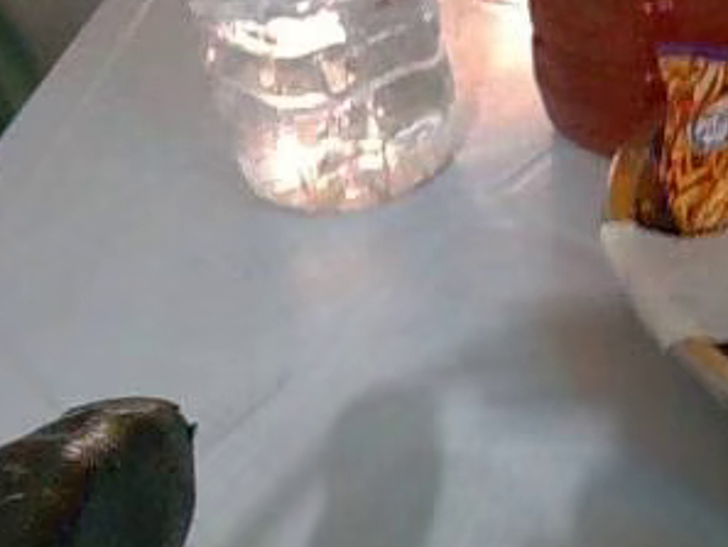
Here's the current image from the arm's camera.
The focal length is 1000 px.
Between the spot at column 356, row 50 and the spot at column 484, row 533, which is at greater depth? The spot at column 356, row 50
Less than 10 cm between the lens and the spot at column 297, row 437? No
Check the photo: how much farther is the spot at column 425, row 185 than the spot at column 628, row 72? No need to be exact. 4 cm
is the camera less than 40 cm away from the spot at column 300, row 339 Yes
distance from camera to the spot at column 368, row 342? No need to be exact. 21 cm
